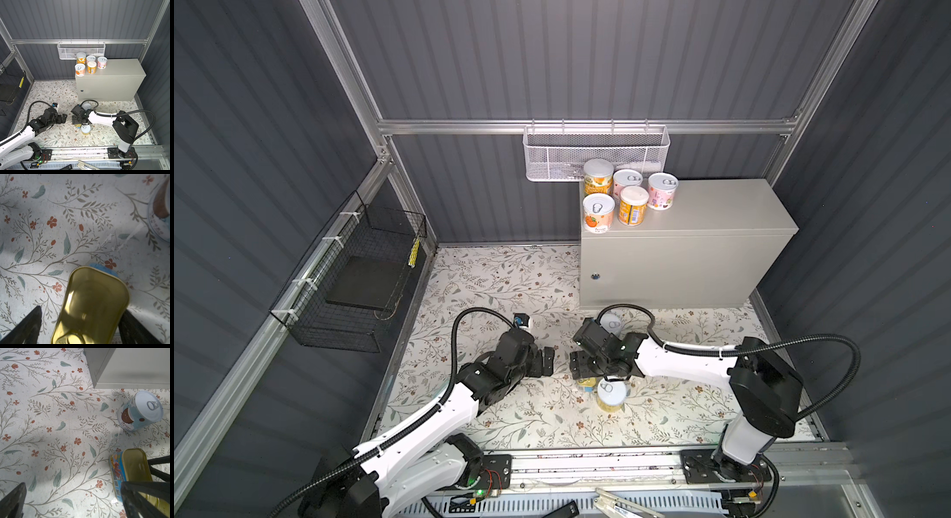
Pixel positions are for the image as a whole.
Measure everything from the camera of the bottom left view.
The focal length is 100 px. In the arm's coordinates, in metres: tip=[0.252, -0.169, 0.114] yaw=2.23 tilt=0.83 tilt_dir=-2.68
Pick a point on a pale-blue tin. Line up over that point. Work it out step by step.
Pale-blue tin: pixel (139, 411)
Spot straight below the gripper: (61, 478)
Error right in the picture ≈ 0.154 m
Error up in the picture ≈ 0.122 m
Picture right, in the arm's axes = (cos(yaw), sin(yaw)) = (cos(2.23), sin(2.23)) = (-0.612, 0.790)
Picture up, in the arm's axes = (-sin(yaw), cos(yaw)) = (-0.790, -0.612)
Move = error right × picture right + error up × picture up = 0.154 × (-0.612, 0.790) + 0.122 × (-0.790, -0.612) = (-0.191, 0.047) m
Goal = tip + move = (0.252, -0.169) + (-0.191, 0.047) = (0.061, -0.122) m
Distance to move = √((-0.191)² + 0.047²) = 0.197 m
Lined up already (within 0.02 m)? 0.197 ≥ 0.02, so no
